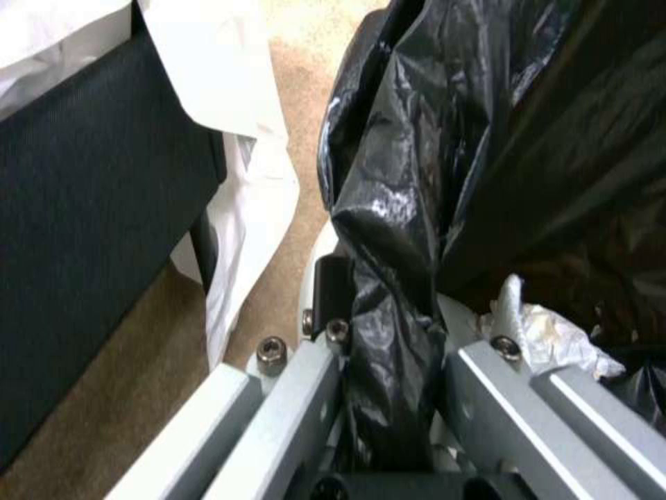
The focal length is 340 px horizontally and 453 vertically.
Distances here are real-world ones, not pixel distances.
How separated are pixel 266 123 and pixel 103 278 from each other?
189 millimetres

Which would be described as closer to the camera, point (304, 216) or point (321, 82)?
point (304, 216)

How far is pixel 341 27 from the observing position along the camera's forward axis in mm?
964

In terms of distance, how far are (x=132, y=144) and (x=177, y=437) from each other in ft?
0.774

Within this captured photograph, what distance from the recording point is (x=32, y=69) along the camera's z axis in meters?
0.189

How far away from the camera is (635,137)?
155 mm

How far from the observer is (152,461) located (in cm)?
6.4

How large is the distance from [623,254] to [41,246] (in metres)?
0.350

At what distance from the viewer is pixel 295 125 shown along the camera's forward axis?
2.414ft

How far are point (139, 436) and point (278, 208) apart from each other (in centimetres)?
27.6

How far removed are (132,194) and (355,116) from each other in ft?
0.731

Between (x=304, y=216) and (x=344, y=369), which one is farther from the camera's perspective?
(x=304, y=216)

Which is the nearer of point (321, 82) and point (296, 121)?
point (296, 121)

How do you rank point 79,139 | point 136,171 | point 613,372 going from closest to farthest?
point 613,372, point 79,139, point 136,171

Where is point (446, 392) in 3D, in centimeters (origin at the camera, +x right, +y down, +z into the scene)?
(3.2, 3.0, 9.5)

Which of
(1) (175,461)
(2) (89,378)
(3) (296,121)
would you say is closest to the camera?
(1) (175,461)

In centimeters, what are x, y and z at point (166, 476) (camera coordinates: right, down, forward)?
(-3.1, 3.1, 6.2)

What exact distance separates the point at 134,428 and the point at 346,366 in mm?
437

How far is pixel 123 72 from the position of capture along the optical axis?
23.2 centimetres

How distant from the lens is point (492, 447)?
0.079 metres

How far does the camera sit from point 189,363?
46.7cm

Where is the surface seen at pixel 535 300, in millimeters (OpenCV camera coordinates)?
(129, 25, 214)

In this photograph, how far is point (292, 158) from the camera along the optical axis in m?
0.682
